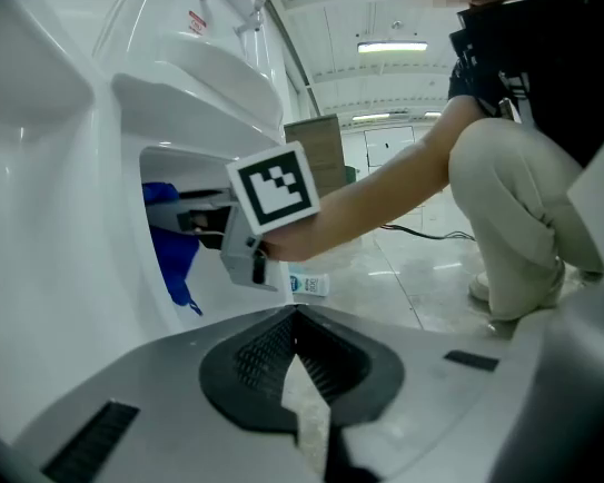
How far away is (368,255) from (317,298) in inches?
15.10

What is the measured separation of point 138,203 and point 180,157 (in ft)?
0.261

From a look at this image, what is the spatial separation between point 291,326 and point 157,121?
0.653 ft

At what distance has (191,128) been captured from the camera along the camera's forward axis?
0.421 ft

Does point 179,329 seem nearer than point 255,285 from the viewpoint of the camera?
Yes

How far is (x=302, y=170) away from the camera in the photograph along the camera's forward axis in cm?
12.9

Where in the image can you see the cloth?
[172, 257]

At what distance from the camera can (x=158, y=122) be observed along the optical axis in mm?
97

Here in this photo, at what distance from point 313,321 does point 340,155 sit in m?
0.936

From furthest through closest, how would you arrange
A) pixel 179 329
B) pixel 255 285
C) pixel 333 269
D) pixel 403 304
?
1. pixel 333 269
2. pixel 403 304
3. pixel 255 285
4. pixel 179 329

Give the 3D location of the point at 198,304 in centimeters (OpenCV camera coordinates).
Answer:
(-22.0, 14.1, 31.9)

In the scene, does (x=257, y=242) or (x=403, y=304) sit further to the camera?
(x=403, y=304)

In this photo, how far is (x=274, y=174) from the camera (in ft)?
0.408

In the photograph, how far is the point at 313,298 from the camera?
0.485m

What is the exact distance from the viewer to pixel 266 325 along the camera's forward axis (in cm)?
8.1

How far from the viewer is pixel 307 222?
15.5 cm

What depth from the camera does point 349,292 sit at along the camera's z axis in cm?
49.5

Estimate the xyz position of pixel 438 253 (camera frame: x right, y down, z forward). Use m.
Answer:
(0.600, 0.063, 0.636)
